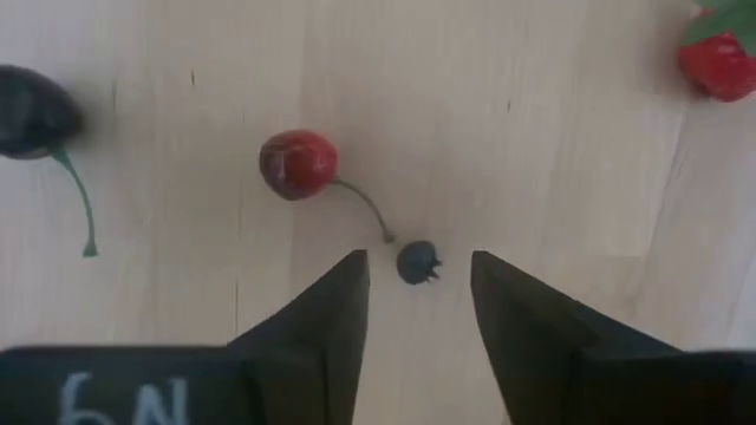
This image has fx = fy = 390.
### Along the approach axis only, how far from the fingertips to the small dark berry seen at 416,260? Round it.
I'd say 3 cm.

